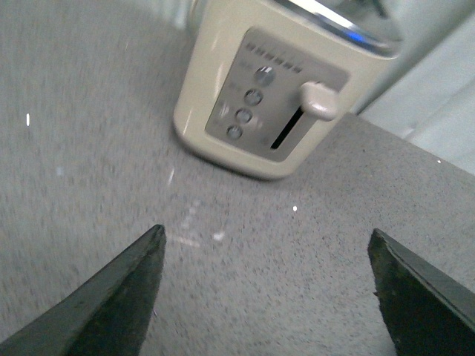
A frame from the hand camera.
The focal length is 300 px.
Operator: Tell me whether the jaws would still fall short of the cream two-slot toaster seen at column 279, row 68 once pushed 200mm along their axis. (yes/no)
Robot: no
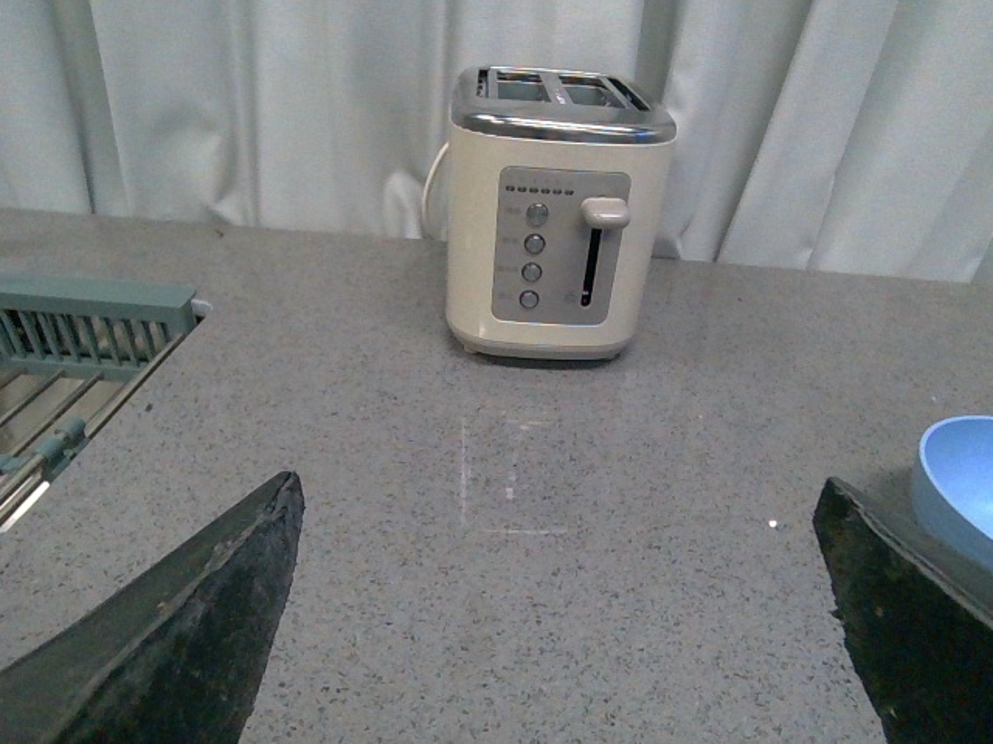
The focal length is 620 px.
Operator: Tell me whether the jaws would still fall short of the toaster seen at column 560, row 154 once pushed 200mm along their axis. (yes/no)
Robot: yes
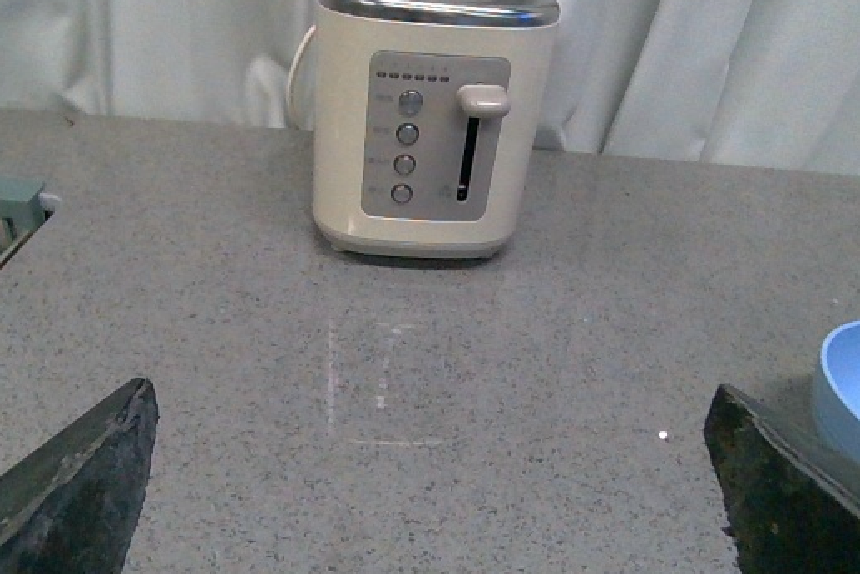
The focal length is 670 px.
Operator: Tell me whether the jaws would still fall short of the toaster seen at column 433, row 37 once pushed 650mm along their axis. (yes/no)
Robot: no
